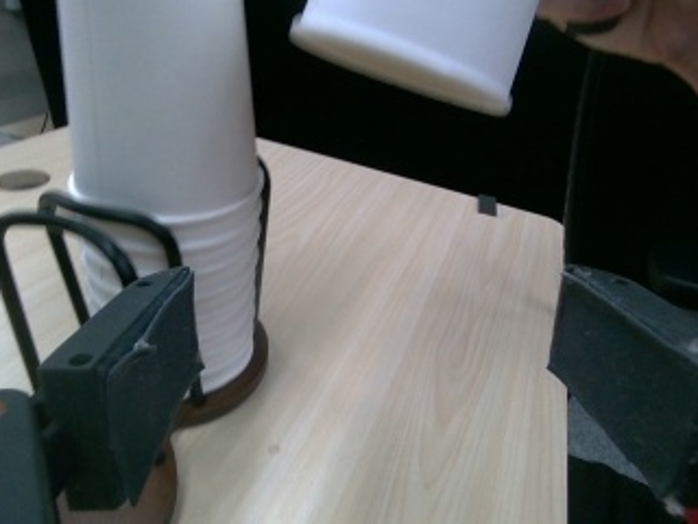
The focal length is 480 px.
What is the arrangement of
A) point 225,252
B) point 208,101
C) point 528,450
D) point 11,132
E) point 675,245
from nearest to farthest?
point 208,101
point 225,252
point 528,450
point 675,245
point 11,132

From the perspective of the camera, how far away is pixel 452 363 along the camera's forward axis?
1.074ft

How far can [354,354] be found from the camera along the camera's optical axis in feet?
1.049

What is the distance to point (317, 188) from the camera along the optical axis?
1.708 feet

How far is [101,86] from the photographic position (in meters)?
0.171

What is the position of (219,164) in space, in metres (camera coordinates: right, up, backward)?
(-0.055, 0.041, -0.197)

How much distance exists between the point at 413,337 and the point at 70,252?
0.908 ft

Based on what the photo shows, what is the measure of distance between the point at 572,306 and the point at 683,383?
0.026m

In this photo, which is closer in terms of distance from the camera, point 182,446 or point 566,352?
point 566,352

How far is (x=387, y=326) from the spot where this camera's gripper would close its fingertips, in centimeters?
23.9

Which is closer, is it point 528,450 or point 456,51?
point 456,51

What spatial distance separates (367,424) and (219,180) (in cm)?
16.3

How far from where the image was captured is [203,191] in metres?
0.196

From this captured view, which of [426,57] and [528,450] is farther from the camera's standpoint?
[528,450]

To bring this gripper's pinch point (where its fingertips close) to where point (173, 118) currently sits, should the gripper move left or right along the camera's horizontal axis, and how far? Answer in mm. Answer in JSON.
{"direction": "left", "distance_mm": 72}

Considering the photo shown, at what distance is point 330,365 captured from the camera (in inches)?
12.11

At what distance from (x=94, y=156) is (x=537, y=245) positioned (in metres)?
0.420

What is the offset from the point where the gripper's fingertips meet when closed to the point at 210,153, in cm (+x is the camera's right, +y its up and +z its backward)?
(-6.2, 5.2, -7.8)

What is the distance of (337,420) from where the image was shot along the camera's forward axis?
273 mm

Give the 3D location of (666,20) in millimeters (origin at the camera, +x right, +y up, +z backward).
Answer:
(155, 118, -236)

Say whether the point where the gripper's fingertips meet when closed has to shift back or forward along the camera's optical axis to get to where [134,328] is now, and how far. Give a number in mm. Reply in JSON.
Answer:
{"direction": "back", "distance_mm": 41}

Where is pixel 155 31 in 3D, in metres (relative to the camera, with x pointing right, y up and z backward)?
(-0.068, 0.081, -0.163)

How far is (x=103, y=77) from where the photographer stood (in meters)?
0.169

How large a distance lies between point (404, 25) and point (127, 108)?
0.106 m

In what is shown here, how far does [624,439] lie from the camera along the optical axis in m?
0.079

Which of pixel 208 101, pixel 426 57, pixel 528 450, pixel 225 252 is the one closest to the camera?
pixel 426 57
